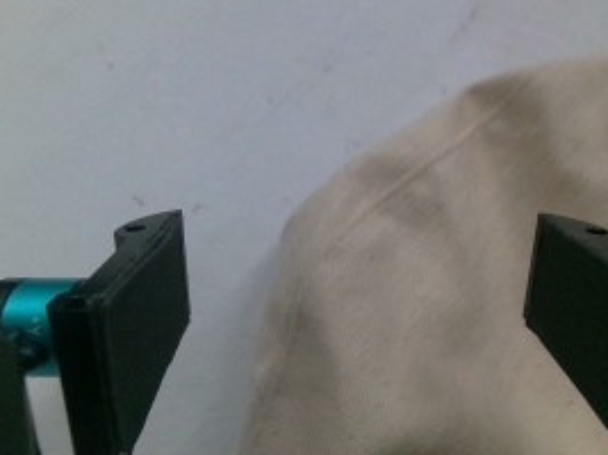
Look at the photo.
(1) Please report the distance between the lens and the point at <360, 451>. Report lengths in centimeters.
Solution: ~9.8 centimeters
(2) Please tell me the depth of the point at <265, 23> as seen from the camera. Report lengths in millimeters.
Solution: ~222 millimeters
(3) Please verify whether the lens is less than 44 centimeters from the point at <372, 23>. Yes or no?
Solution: Yes
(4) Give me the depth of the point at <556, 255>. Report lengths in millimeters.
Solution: ~93 millimeters
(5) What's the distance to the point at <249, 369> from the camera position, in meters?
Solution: ~0.149 meters
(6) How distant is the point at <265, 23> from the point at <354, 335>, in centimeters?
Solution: ~16.5 centimeters
